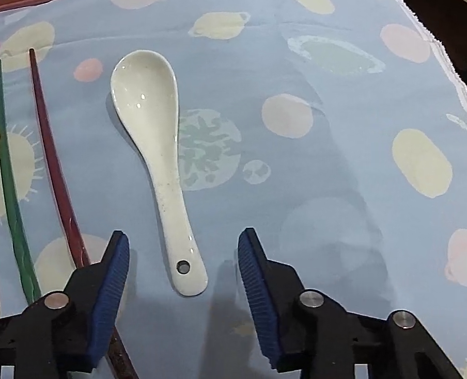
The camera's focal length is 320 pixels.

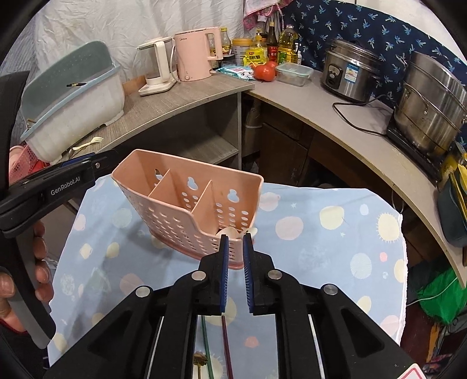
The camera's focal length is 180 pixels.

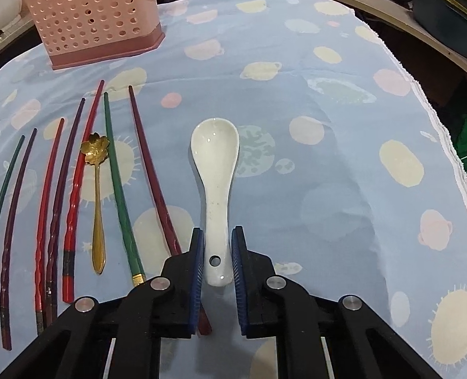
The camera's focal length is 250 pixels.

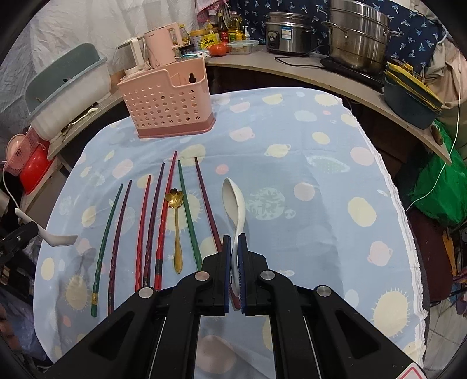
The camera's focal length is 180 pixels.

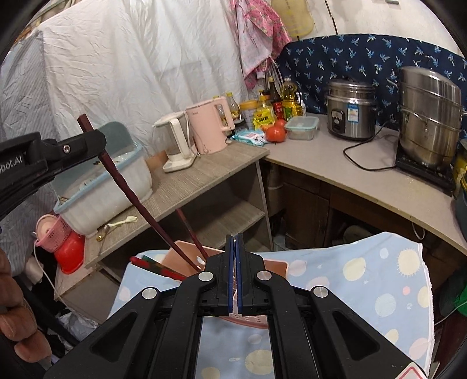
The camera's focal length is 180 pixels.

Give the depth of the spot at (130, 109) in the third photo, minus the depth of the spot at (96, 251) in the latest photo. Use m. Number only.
-0.227

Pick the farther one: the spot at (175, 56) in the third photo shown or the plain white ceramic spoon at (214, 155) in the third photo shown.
spot at (175, 56) in the third photo shown

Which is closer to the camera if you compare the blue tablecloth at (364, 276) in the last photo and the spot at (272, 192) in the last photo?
blue tablecloth at (364, 276) in the last photo

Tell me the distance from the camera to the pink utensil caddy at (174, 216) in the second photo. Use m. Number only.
0.178

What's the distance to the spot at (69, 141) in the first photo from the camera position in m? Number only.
0.159

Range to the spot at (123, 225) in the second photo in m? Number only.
0.308

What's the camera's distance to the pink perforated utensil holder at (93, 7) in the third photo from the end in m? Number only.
0.202

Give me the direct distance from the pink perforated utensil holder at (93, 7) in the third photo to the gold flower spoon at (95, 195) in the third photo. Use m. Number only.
0.233

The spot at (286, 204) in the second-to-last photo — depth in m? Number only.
0.231

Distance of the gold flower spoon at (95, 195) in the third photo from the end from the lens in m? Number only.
0.177

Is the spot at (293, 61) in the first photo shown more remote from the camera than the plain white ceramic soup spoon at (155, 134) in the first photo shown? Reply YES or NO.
YES

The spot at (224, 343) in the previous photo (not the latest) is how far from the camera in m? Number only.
0.143

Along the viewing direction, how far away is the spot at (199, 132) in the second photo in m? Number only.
0.957

